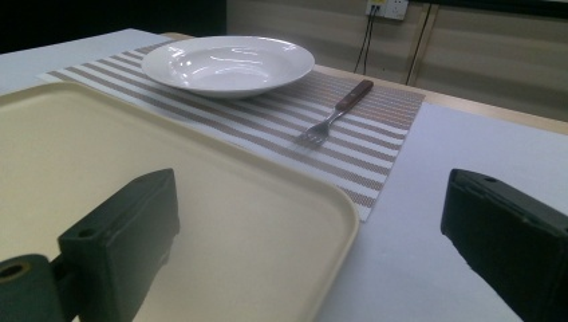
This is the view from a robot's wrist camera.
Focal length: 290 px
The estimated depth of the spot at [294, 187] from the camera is 22.1 centimeters.
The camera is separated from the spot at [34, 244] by 17.1 centimeters.
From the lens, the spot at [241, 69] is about 41.3 centimeters away.
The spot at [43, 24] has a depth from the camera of 70.7 centimeters.
